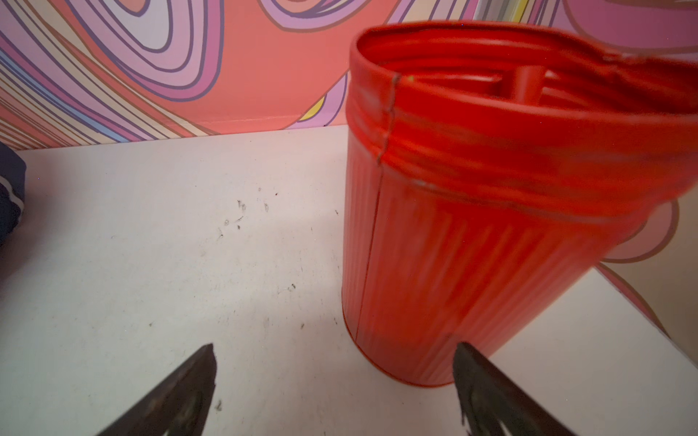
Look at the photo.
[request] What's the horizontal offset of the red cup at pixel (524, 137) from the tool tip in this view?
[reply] Right 4.0 cm.
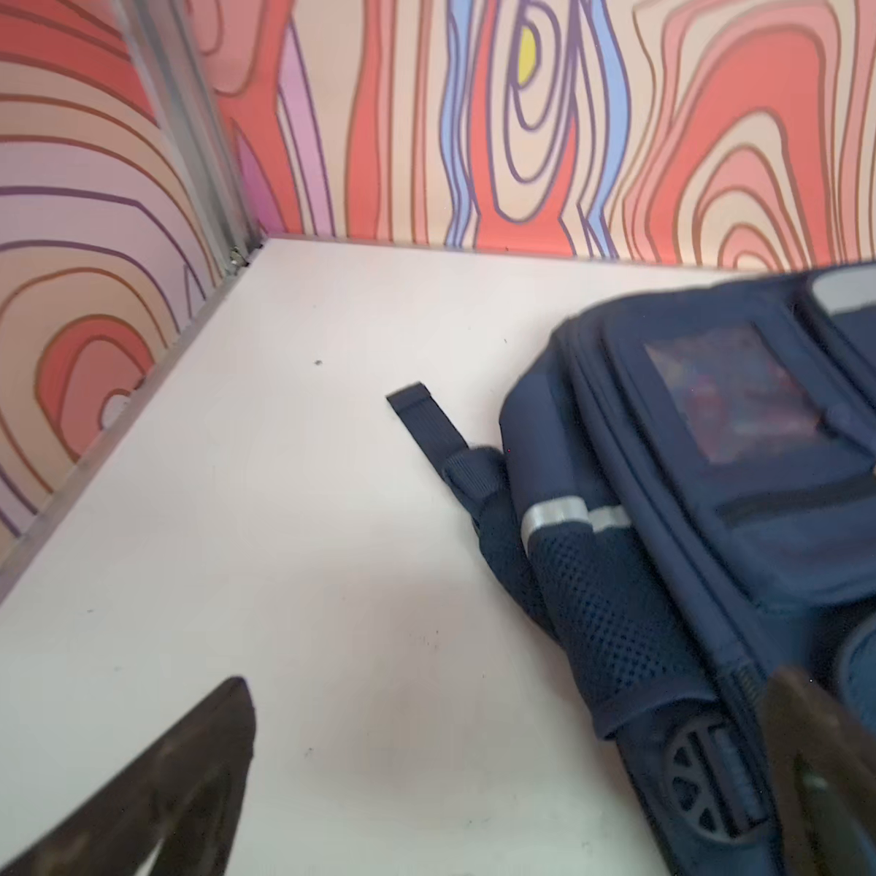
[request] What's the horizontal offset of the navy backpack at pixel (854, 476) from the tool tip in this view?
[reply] Right 16.9 cm.
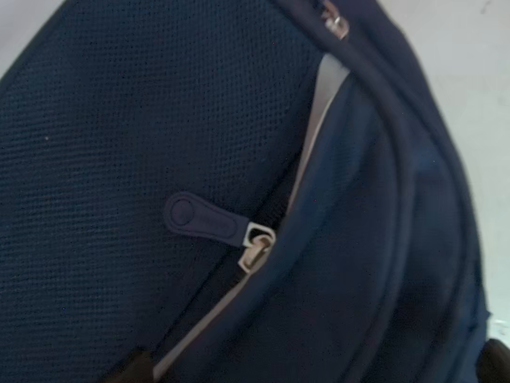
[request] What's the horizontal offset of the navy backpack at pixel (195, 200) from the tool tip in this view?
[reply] Left 3.8 cm.
